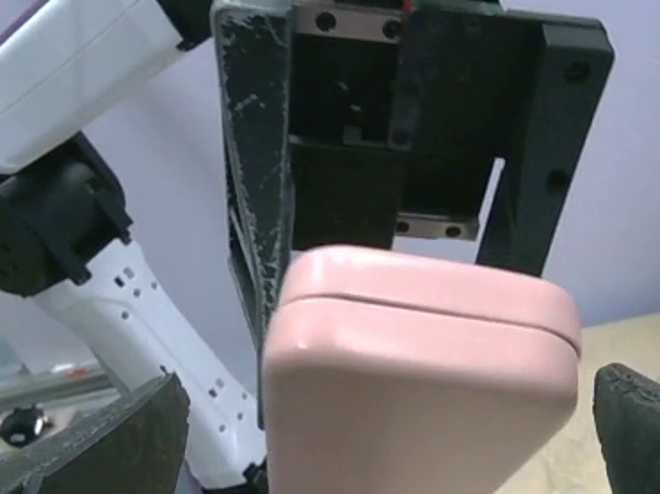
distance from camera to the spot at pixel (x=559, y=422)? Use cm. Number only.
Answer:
15.0
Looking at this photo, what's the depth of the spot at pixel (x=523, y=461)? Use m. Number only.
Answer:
0.171
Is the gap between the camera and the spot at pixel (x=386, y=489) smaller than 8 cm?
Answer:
No.
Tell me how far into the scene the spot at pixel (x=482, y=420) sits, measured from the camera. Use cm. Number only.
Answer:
15.3
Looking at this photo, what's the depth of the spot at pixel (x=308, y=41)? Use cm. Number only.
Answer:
22.2
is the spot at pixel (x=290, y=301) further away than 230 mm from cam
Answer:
No.
